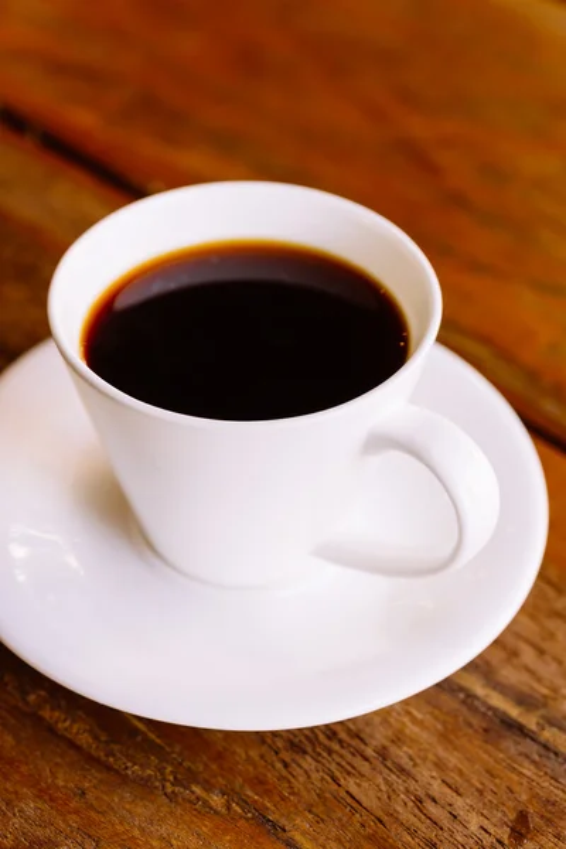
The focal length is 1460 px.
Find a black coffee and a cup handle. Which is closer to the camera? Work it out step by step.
Black coffee: at (246, 333), depth ≈ 34.9 cm
Cup handle: at (450, 474), depth ≈ 30.1 cm
Compare the depths: 30.1 < 34.9
Answer: cup handle
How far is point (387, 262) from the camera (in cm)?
35.1
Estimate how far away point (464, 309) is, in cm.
42.9
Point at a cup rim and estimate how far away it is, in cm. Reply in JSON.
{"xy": [245, 423], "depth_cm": 29.4}
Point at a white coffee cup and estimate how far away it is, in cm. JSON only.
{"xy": [286, 459], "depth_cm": 30.5}
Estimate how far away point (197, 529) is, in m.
0.329
